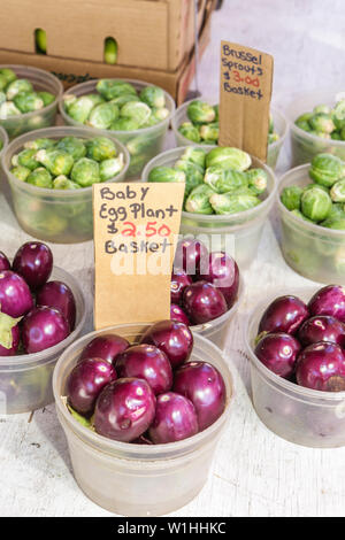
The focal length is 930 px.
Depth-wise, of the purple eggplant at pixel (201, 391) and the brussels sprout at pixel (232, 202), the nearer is the purple eggplant.
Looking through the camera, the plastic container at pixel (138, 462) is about 59.2cm away.
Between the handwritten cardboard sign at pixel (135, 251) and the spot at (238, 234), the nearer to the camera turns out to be the handwritten cardboard sign at pixel (135, 251).
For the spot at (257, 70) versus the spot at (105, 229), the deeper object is the spot at (257, 70).
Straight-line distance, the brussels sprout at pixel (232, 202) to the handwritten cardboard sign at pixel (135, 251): 20.4cm.
